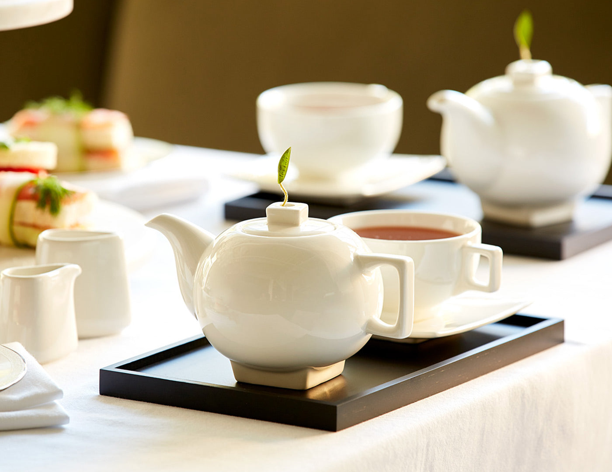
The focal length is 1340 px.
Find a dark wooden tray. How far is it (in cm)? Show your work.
Pixel: (338, 395)
Edge pixels: (99, 392), (562, 340)
Size in the image = √((562 − 99)² + (392 − 340)²) = 466 px
Actual size ≈ 30.2 cm
Distance from the camera = focal length × actual size / size in the image = 1340 × 30.2 / 466 = 86.8 cm
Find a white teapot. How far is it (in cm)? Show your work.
Pixel: (286, 293)
Edge pixels: (147, 224), (411, 324)
Size in the image = √((411 − 147)² + (324 − 224)²) = 282 px
Actual size ≈ 17.5 cm
Distance from the camera = focal length × actual size / size in the image = 1340 × 17.5 / 282 = 83.2 cm
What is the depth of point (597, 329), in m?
0.993
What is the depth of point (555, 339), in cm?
95.3
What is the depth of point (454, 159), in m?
1.250
